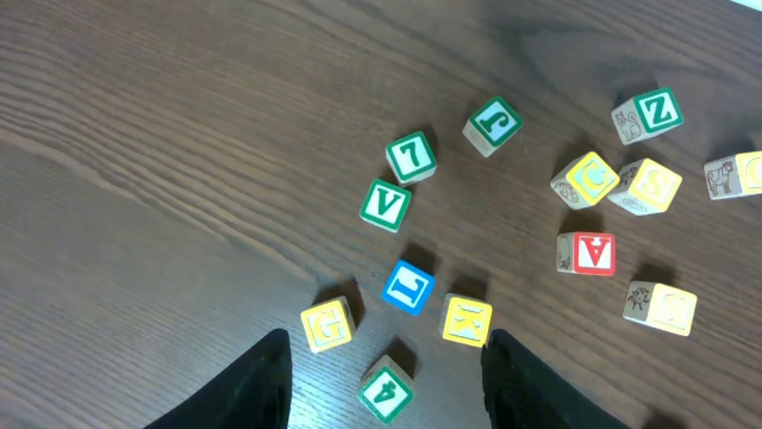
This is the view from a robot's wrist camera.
<question>Please say distance from gripper finger tip until the blue block.</question>
<answer>179 millimeters</answer>
